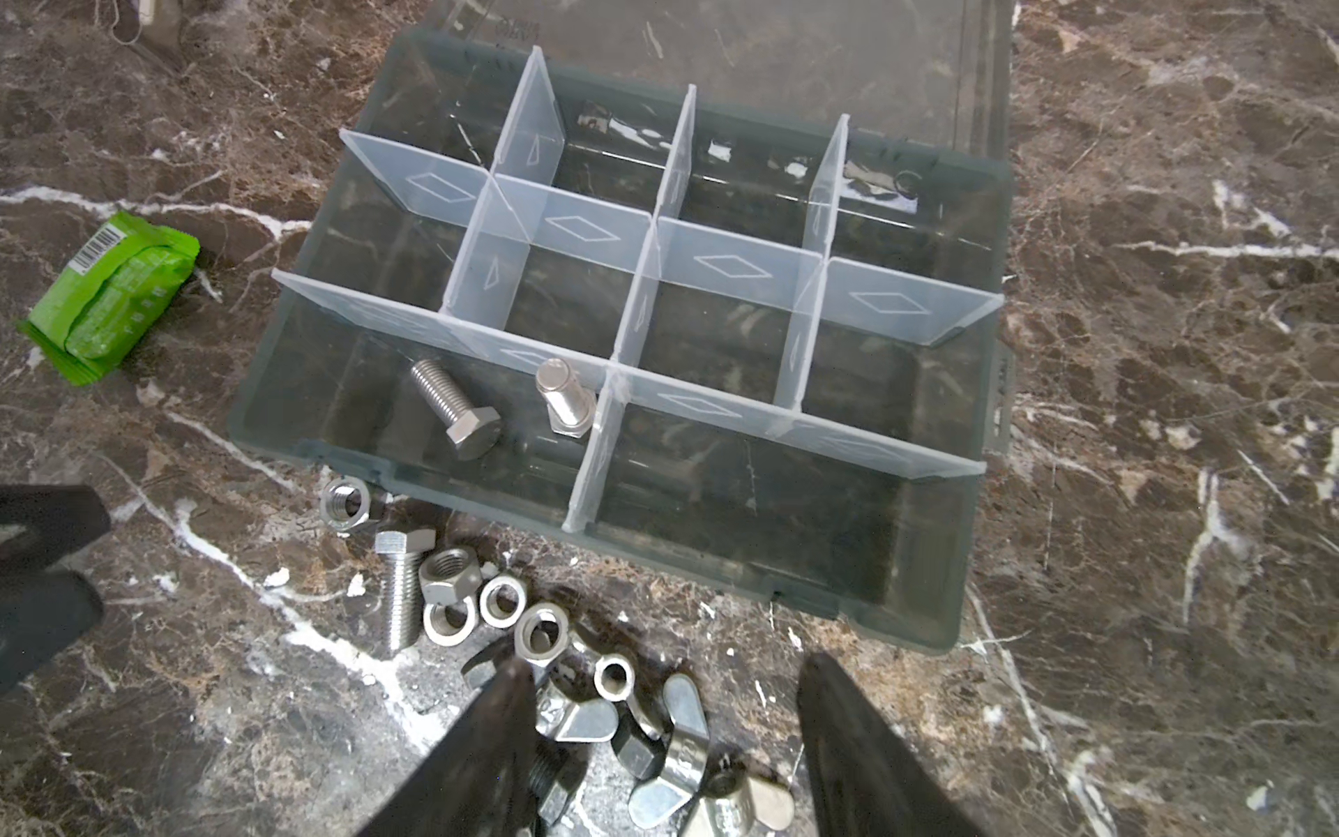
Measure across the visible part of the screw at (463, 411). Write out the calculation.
Actual size ~ 4.8 cm
Endpoints: (436, 363), (486, 451)
Size in pixels = sqrt((486 - 436)**2 + (451 - 363)**2) = 101 px
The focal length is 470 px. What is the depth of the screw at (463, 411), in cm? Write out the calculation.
Distance = focal length * actual size / size in pixels = 470 * 4.8 / 101 = 22.3 cm
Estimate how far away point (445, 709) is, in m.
0.21
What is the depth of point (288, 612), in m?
0.22
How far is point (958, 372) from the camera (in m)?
0.21
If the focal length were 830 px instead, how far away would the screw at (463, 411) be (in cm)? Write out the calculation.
Distance = focal length * actual size / size in pixels = 830 * 4.8 / 101 = 39.4 cm
